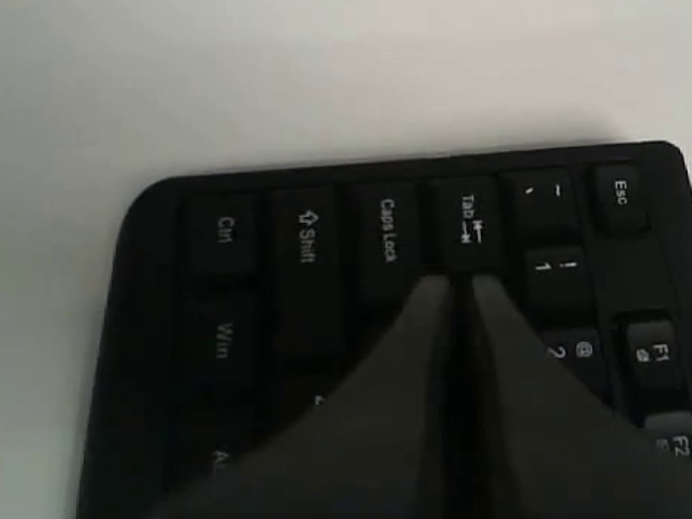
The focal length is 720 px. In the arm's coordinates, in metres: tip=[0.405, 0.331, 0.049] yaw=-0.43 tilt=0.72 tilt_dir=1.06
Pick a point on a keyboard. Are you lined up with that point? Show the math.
Keyboard: pixel (260, 282)
Spot straight below the gripper: (433, 387)
Error right in the picture ≈ -0.040 m
Error up in the picture ≈ 0.021 m
Picture right, in the arm's axes = (cos(yaw), sin(yaw)) = (cos(-0.43), sin(-0.43)) = (0.909, -0.417)
Picture up, in the arm's axes = (-sin(yaw), cos(yaw)) = (0.417, 0.909)
Move = error right * picture right + error up * picture up = -0.040 * (0.909, -0.417) + 0.021 * (0.417, 0.909) = (-0.028, 0.036) m
New position = tip + move = (0.405, 0.331) + (-0.028, 0.036) = (0.377, 0.367) m
Distance to move = sqrt((-0.028)^2 + 0.036^2) = 0.046 m
Lined up (within 0.02 m)? 0.046 >= 0.02, so no
